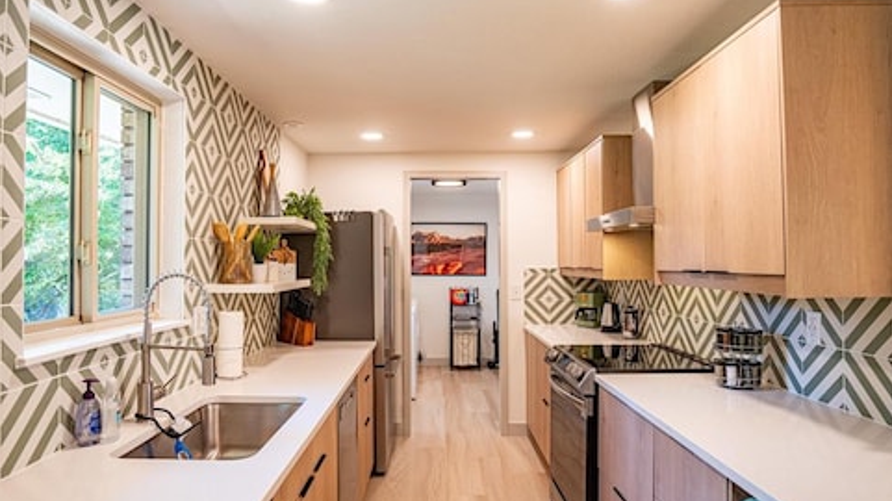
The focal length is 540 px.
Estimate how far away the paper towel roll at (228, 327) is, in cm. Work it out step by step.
Edges: (229, 310), (229, 348)
True size ≈ 16.7 cm
Apparent size = 348 - 310 = 38 px
Depth = focal length * true size / apparent size = 540 * 16.7 / 38 = 237.3 cm
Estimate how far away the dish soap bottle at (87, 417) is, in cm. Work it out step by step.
Edges: (87, 378), (87, 446)
True size ≈ 19.1 cm
Apparent size = 446 - 378 = 68 px
Depth = focal length * true size / apparent size = 540 * 19.1 / 68 = 151.7 cm
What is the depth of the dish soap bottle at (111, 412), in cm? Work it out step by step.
Edges: (109, 374), (111, 441)
True size ≈ 19.6 cm
Apparent size = sqrt((111 - 109)^2 + (441 - 374)^2) = 67 px
Depth = focal length * true size / apparent size = 540 * 19.6 / 67 = 158.0 cm
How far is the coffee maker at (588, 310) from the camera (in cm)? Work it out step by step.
Edges: (595, 288), (595, 327)
True size ≈ 30.3 cm
Apparent size = 327 - 288 = 39 px
Depth = focal length * true size / apparent size = 540 * 30.3 / 39 = 419.5 cm
